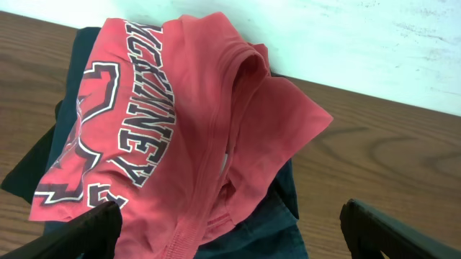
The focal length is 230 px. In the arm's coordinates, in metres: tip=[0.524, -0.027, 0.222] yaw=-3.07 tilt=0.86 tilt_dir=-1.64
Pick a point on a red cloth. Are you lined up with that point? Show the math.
Red cloth: pixel (186, 110)
Going straight down, the gripper lands at: (208, 219)
Offset right in the picture ≈ -0.027 m
Offset up in the picture ≈ 0.097 m
Picture right, in the arm's axes = (cos(yaw), sin(yaw)) = (cos(-3.07), sin(-3.07)) = (-0.997, -0.072)
Picture up, in the arm's axes = (-sin(yaw), cos(yaw)) = (0.072, -0.997)
Move = offset right × picture right + offset up × picture up = -0.027 × (-0.997, -0.072) + 0.097 × (0.072, -0.997) = (0.034, -0.095) m
Target = tip + move = (0.524, -0.027) + (0.034, -0.095) = (0.558, -0.122) m
Distance to move = √(0.034² + (-0.095)²) = 0.101 m
Lined up (within 0.02 m)? 0.101 ≥ 0.02, so no
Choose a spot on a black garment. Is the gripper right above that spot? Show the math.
Black garment: pixel (264, 237)
Going straight down, the gripper lands at: (208, 219)
Offset right in the picture ≈ 0.053 m
Offset up in the picture ≈ -0.015 m
Picture right, in the arm's axes = (cos(yaw), sin(yaw)) = (cos(-3.07), sin(-3.07)) = (-0.997, -0.072)
Picture up, in the arm's axes = (-sin(yaw), cos(yaw)) = (0.072, -0.997)
Move = offset right × picture right + offset up × picture up = 0.053 × (-0.997, -0.072) + (-0.015) × (0.072, -0.997) = (-0.054, 0.011) m
Target = tip + move = (0.524, -0.027) + (-0.054, 0.011) = (0.470, -0.016) m
Distance to move = √((-0.054)² + 0.011²) = 0.055 m
Lined up (within 0.02 m)? 0.055 ≥ 0.02, so no
